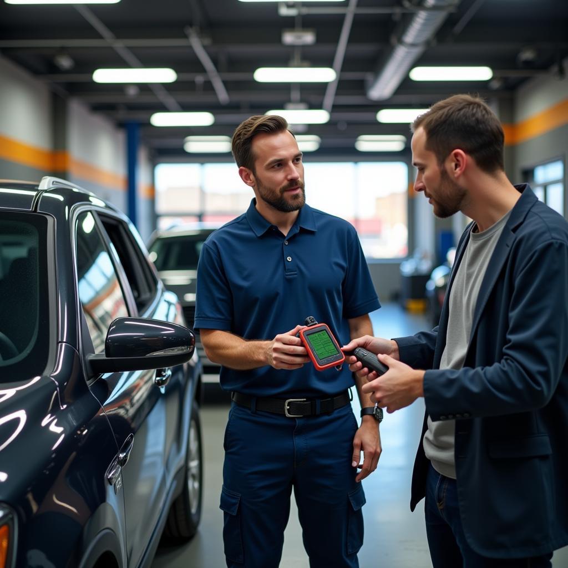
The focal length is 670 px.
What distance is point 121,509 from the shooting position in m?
1.63

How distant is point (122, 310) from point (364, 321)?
85cm

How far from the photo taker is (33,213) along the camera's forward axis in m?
1.87

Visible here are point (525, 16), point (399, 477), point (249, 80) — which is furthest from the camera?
point (249, 80)

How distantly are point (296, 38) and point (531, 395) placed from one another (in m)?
7.37

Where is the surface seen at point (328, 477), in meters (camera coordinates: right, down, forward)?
(0.13, 0.55, 1.87)

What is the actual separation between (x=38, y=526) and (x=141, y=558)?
33.7 inches

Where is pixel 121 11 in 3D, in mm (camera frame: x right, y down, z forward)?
(-2043, -3433, 8375)

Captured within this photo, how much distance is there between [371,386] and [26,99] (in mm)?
10406

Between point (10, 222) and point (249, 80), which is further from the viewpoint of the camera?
point (249, 80)

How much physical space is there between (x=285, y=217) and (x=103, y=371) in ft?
2.32

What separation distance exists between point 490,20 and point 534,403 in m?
8.64

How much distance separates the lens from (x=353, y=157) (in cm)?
1848

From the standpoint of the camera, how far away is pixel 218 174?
18656mm

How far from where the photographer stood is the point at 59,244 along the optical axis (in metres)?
1.80

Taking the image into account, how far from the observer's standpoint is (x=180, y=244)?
667 cm

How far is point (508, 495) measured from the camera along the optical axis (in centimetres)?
135

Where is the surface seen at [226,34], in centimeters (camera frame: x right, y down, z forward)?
(-78, -337, 896)

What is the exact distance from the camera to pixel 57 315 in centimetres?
164

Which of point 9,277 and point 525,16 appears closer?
point 9,277

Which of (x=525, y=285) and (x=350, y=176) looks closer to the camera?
(x=525, y=285)

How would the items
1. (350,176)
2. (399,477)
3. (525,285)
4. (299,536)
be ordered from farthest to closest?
(350,176) > (399,477) > (299,536) > (525,285)

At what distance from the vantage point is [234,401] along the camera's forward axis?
6.56 ft
